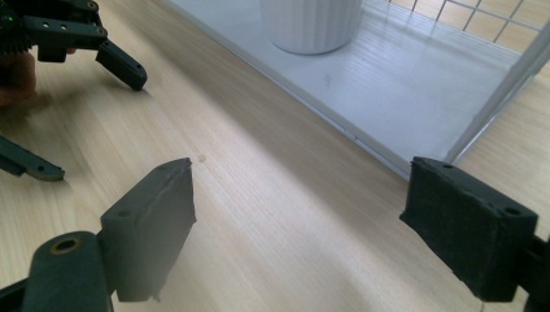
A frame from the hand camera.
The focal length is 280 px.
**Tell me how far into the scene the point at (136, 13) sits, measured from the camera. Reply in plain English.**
32.5 cm from the camera.

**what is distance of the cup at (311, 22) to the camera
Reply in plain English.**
20.6 cm or so.

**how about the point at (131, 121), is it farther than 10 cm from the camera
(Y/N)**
Y.

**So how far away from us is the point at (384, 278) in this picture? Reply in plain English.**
Estimated at 14.4 cm.

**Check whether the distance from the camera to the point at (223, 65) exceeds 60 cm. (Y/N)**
N.

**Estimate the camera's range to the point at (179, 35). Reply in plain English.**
Its depth is about 29.1 cm.

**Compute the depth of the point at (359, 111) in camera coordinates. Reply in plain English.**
The camera is 19.3 cm from the point at (359, 111).

